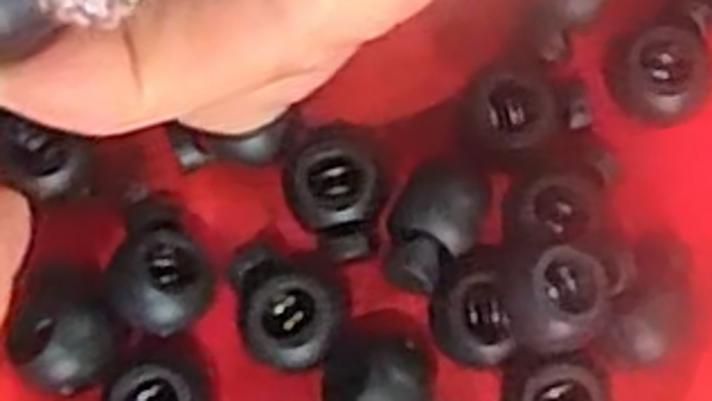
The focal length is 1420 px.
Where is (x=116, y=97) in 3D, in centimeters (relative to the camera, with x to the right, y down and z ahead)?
(-2.7, -1.2, 16.4)

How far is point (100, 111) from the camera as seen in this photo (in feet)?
0.54

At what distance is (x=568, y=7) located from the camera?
21.1cm

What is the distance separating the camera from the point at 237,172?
218mm

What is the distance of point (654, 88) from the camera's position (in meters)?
0.21

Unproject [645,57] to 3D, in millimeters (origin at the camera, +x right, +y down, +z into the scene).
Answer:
(43, -21, 208)

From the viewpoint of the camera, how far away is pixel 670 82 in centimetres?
20.7

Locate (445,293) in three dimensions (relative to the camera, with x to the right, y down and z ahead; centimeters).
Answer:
(1.3, 1.3, 20.2)

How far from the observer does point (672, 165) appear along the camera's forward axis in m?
0.21

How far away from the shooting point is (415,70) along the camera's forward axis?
22.2 centimetres

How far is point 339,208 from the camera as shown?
20.8cm

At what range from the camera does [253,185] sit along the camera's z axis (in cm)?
21.9
